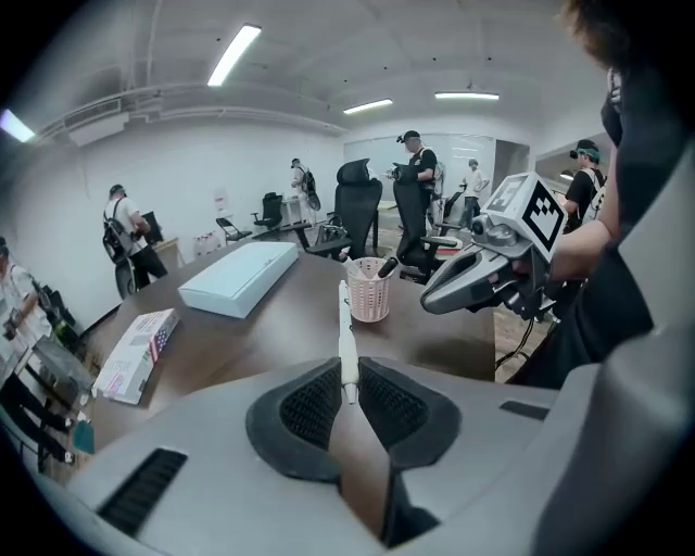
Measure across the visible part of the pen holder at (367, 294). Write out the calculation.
Real size ~ 13.0 cm
Edge pixels: (370, 257), (370, 321)
Size in the image = 321 - 257 = 64 px
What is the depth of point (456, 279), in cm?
16.7
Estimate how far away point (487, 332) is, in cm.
25.4
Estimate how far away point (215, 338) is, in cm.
28.2
